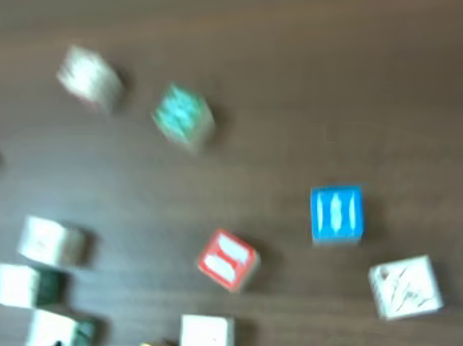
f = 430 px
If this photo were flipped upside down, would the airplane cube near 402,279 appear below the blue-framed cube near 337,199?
no

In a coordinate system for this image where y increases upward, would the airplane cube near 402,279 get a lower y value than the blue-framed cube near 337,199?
yes

